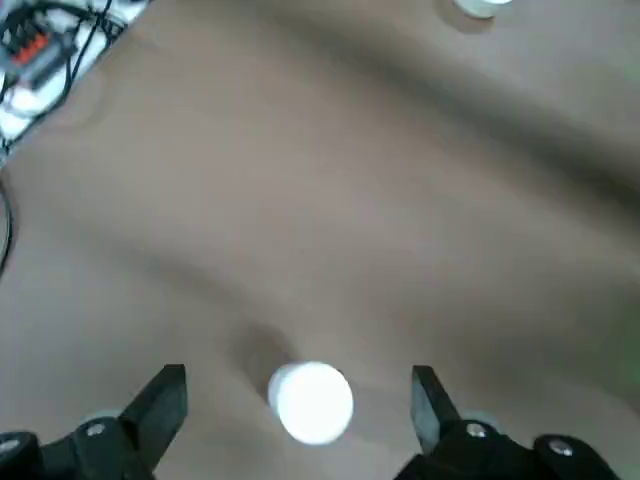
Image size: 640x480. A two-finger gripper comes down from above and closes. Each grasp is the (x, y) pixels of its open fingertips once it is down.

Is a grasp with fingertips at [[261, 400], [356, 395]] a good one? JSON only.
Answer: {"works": true}

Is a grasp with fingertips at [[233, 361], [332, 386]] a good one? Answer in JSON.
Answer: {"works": false, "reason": "finger_hits_object"}

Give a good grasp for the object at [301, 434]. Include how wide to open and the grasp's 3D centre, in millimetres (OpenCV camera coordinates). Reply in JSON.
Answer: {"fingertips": [[302, 452], [317, 351]], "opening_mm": 79, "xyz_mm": [-10, 127, 319]}

